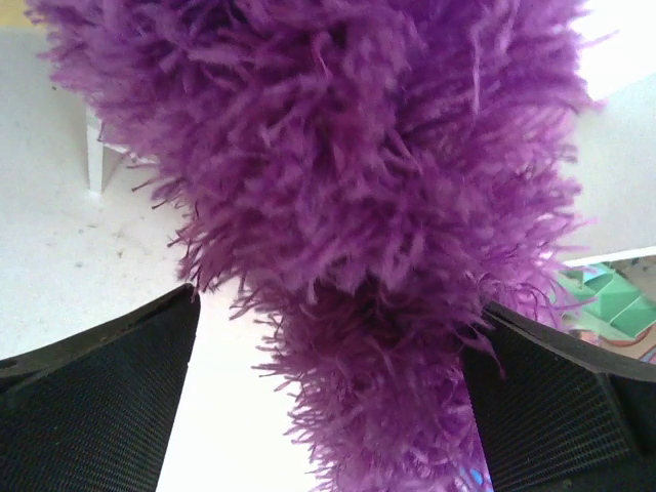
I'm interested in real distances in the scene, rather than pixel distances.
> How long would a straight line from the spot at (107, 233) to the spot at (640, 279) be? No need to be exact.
about 76 cm
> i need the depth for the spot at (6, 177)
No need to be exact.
about 35 cm
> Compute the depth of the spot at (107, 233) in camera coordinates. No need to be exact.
about 38 cm
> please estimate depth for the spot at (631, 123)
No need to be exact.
about 28 cm
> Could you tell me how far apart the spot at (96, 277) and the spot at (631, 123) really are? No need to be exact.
about 45 cm
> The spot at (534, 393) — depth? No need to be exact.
about 9 cm
